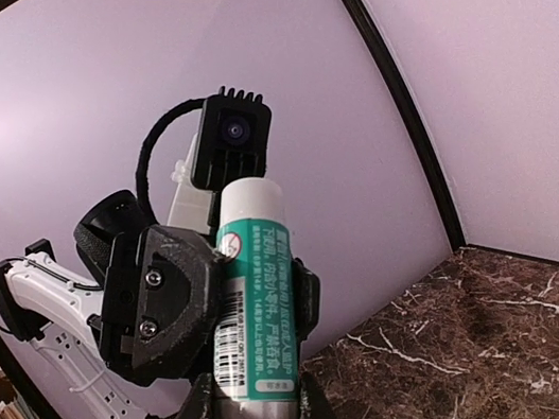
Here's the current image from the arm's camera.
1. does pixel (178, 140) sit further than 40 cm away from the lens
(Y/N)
Y
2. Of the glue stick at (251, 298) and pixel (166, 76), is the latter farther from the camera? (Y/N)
Y
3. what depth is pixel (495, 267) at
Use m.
0.642 m
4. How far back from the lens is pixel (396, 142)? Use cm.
78.0 cm
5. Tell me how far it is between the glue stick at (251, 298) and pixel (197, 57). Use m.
0.649 m
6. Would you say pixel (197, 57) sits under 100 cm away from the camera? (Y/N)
Y
